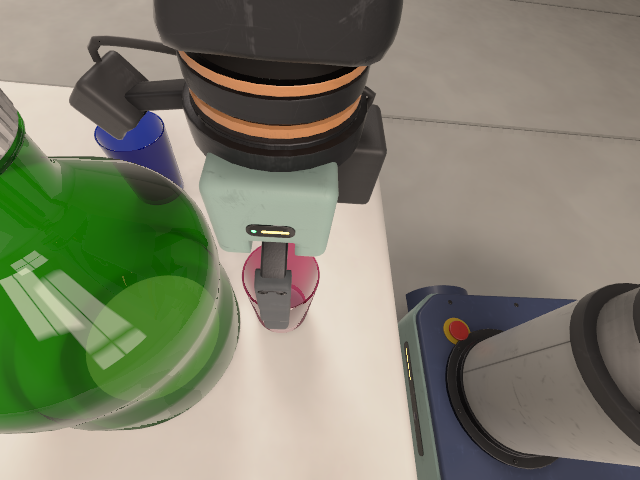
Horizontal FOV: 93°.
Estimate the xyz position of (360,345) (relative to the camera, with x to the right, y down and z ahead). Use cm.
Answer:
(4.3, 11.2, 32.4)

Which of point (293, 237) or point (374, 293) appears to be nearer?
point (293, 237)

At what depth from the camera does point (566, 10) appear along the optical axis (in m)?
1.966

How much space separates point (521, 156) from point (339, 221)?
110.3 centimetres

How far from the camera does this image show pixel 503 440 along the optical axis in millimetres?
419

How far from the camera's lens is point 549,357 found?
0.317 meters

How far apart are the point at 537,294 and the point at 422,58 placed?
3.953ft

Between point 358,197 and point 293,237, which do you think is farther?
point 358,197

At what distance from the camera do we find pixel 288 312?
17.5 centimetres

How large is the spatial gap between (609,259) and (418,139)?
0.719 metres

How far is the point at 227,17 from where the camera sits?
2.61 inches

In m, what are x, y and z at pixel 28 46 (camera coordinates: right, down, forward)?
(-1.164, -0.773, 1.216)

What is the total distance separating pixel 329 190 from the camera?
0.103 m

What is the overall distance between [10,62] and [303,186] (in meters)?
1.703

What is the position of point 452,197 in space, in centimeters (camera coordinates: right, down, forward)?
(44.3, -14.2, 101.9)

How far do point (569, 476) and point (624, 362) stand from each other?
314 mm

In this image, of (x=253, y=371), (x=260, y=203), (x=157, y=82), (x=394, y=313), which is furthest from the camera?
(x=394, y=313)

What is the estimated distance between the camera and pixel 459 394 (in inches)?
18.47

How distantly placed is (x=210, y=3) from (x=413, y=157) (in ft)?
3.696

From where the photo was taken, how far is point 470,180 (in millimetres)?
1069

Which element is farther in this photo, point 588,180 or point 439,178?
point 588,180

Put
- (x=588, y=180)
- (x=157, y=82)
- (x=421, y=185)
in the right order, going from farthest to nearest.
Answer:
(x=588, y=180)
(x=421, y=185)
(x=157, y=82)

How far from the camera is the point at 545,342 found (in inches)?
12.94
